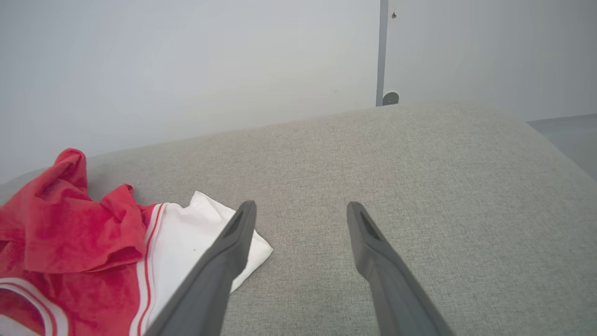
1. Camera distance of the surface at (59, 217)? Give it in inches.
9.1 inches
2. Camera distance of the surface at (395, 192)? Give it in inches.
9.6 inches
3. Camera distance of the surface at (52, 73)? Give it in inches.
19.7 inches
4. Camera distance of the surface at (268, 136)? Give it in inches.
14.9 inches
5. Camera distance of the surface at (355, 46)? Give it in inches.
19.4 inches
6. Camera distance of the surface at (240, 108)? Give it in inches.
22.9 inches
